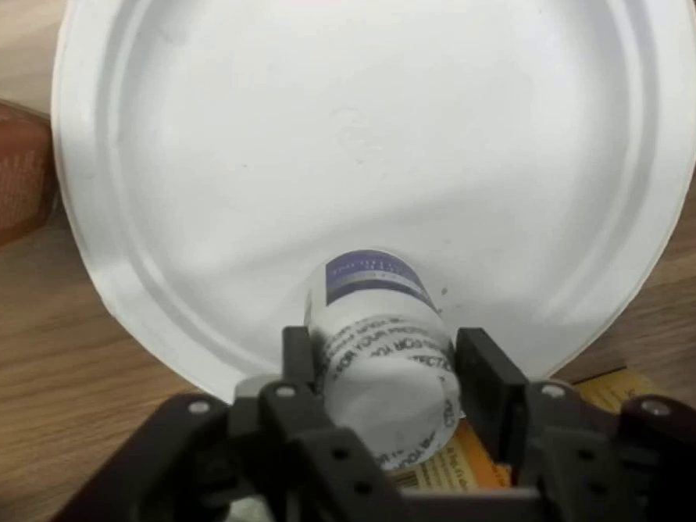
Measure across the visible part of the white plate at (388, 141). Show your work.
True size ≈ 21.6 cm
Opposite edges: (63, 200), (683, 200)
Size in pixels = 683 − 63 = 620 px
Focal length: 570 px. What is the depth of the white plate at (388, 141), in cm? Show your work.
Distance = focal length × true size / size in pixels = 570 × 21.6 / 620 = 19.9 cm
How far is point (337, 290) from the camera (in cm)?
18.1
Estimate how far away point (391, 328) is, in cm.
15.4
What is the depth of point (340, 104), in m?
0.209
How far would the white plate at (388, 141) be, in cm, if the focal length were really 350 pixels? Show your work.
Distance = focal length × true size / size in pixels = 350 × 21.6 / 620 = 12.2 cm
